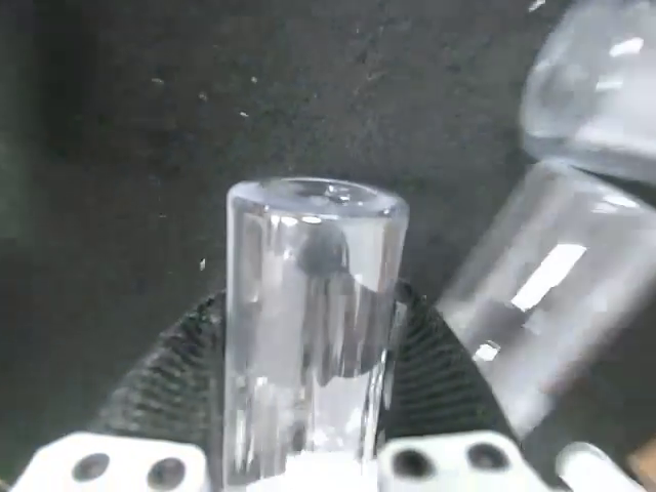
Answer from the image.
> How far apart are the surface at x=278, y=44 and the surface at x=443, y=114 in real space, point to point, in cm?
5.3
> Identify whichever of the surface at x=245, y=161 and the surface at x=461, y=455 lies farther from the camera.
surface at x=245, y=161
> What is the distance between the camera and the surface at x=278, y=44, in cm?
13.5
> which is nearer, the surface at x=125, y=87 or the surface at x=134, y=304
surface at x=125, y=87
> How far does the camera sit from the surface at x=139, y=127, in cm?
14.4
